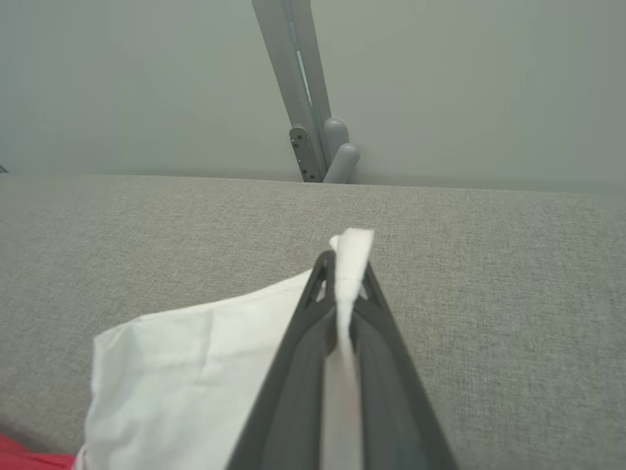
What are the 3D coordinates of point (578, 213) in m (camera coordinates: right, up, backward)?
(0.187, 0.015, -0.215)

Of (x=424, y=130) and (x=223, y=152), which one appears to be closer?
(x=424, y=130)

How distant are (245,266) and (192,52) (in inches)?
16.85

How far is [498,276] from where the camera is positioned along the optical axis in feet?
0.621

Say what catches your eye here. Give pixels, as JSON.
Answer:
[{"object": "white sleeve", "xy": [188, 365]}]

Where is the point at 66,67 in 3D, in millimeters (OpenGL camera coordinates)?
(-448, 304, -585)

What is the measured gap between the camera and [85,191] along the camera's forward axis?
0.339m

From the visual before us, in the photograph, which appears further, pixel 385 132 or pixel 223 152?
pixel 223 152

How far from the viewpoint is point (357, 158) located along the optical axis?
584mm

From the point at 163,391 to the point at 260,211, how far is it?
0.476 ft

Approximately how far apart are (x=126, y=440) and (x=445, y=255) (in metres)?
0.208

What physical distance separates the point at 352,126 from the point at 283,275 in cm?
39.9

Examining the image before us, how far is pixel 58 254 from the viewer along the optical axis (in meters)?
0.271

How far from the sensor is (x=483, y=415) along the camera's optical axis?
0.145m

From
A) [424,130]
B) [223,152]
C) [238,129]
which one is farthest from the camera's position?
[223,152]

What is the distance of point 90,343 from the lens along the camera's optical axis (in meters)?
0.207

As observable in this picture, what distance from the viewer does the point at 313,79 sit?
0.495 metres

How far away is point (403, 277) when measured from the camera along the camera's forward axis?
0.200 meters
